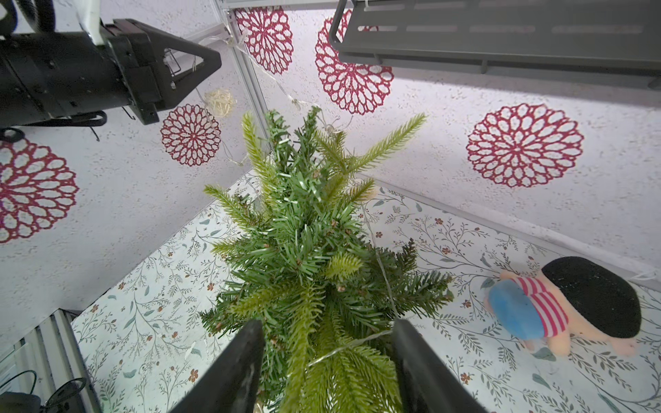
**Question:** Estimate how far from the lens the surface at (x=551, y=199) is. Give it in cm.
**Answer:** 45.9 centimeters.

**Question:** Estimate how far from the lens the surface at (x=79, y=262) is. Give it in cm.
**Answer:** 57.9 centimeters.

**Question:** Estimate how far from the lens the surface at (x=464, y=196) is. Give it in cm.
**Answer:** 57.0 centimeters.

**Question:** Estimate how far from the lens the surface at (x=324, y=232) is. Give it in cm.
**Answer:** 17.4 centimeters.

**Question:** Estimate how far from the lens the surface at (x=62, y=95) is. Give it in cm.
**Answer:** 17.8 centimeters.

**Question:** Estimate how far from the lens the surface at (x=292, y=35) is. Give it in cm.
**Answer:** 57.6 centimeters.

